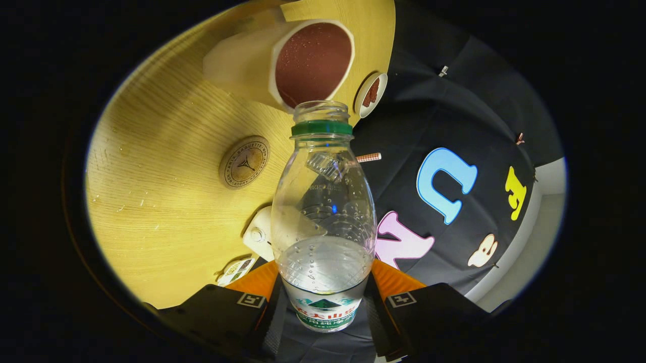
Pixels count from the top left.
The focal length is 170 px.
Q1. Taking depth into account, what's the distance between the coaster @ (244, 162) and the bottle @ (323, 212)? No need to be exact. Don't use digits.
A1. One hundred ninety-three millimetres.

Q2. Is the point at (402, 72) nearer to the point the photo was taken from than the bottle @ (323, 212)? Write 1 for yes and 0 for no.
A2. 0

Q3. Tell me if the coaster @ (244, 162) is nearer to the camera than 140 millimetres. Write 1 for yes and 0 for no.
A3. 0

